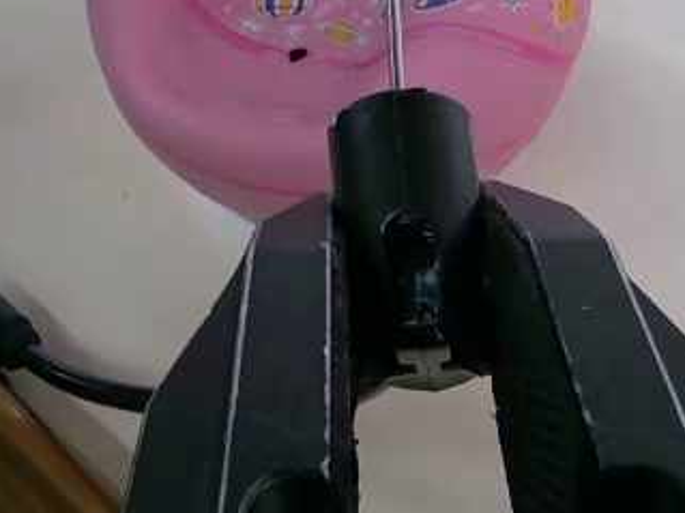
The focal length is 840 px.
### How much farther into the scene does the spot at (46, 466) lie than the spot at (488, 198) (cm)? Number only.
12.9

### Camera distance of the spot at (67, 318) (cm)? Number only.
28.2

### Which is farther away in this picture, the spot at (39, 316) or the spot at (181, 110)?
spot at (39, 316)

### Does the spot at (13, 447) appear deeper in the image than the spot at (260, 355)?
Yep.

### I need the actual distance from the spot at (181, 110) to the spot at (260, 355), not the on-screen one. In cm, please. Number only.
18.7

### What's the spatial distance between the spot at (488, 198) and the spot at (46, 466) (cm)? Number only.
17.0

